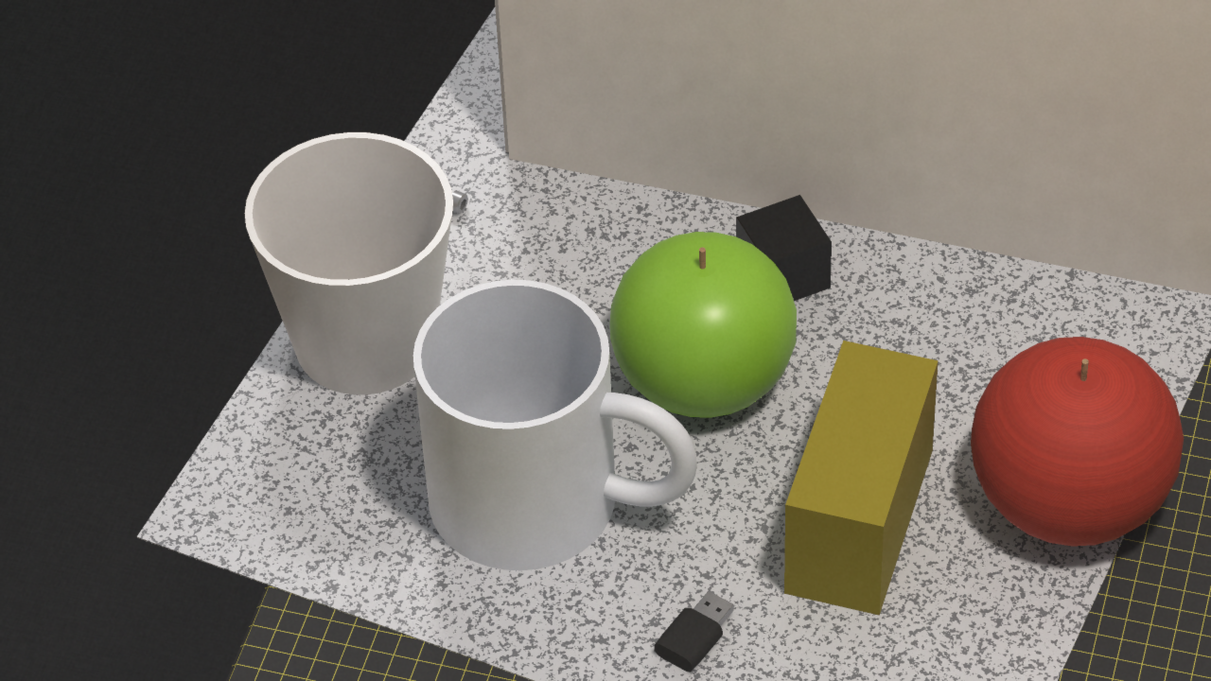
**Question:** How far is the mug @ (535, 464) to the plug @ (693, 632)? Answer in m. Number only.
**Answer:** 0.09

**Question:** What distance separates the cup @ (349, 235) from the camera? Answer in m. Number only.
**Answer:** 1.53

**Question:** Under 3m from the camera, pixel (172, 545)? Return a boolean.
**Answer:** true

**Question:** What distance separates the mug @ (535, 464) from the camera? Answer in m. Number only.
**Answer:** 1.40

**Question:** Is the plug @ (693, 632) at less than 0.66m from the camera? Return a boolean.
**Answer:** false

